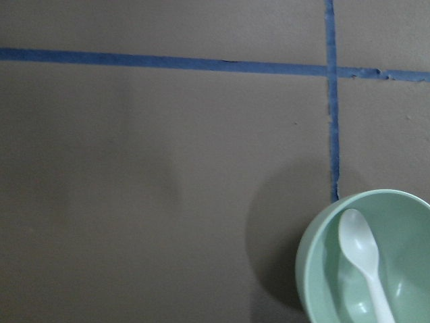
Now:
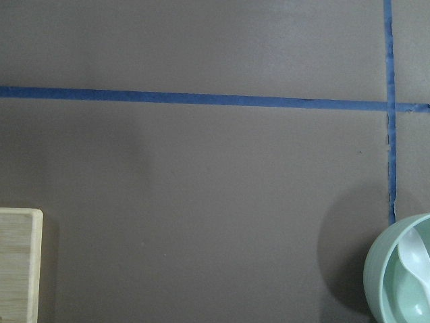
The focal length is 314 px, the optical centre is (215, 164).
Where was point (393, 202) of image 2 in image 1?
[335, 182]
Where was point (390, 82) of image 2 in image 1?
[330, 43]
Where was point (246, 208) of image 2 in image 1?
[158, 190]
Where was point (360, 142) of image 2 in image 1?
[296, 112]
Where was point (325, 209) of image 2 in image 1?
[254, 190]
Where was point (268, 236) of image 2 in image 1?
[185, 223]
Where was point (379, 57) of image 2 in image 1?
[317, 14]
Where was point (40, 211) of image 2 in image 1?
out of view
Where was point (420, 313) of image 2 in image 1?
[365, 311]
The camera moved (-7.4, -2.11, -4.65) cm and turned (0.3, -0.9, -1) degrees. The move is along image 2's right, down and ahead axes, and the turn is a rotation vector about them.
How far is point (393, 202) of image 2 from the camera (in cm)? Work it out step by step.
In image 1: (335, 182)
Lens distortion: small
With the camera's turn undone = (335, 182) rotated by (-0.3, 0.9, 1) degrees = (340, 186)
Disparity in x = 340 - 393 = -53 px
Pixels from centre = 340 - 215 = 125 px
Depth = (focal length · move right - pixels from centre · move ahead) / disparity = (314 · (-7.4) - 125 · (-4.65)) / (-53) = (-2323.6 - (-581.25)) / (-53) = -1742.35 / (-53) = 32.9 cm
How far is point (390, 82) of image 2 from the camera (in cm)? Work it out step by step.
In image 1: (330, 43)
Lens distortion: small
With the camera's turn undone = (330, 43) rotated by (-0.3, 0.9, 1) degrees = (337, 46)
Disparity in x = 337 - 390 = -53 px
Pixels from centre = 337 - 215 = 122 px
Depth = (focal length · move right - pixels from centre · move ahead) / disparity = (314 · (-7.4) - 122 · (-4.65)) / (-53) = (-2323.6 - (-567.3)) / (-53) = -1756.3 / (-53) = 33.1 cm
